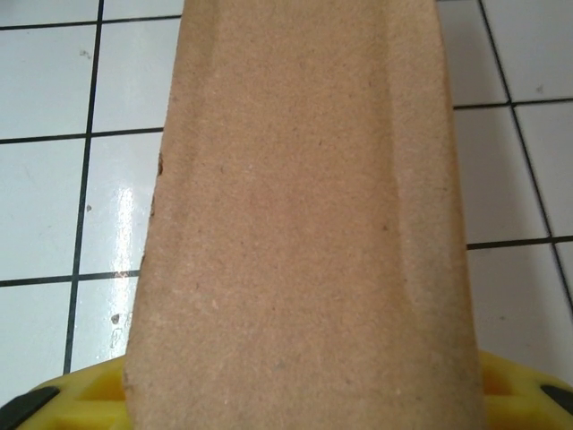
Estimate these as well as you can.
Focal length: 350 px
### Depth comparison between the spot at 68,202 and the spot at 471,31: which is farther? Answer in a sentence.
Depth comparison of the spot at 68,202 and the spot at 471,31: the farther is the spot at 471,31.

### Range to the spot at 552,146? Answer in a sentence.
The distance from the camera to the spot at 552,146 comes out to 24.0 cm.

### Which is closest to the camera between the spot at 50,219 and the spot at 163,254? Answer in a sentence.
In this photo, of the spot at 50,219 and the spot at 163,254, the one closer to the camera is the spot at 163,254.

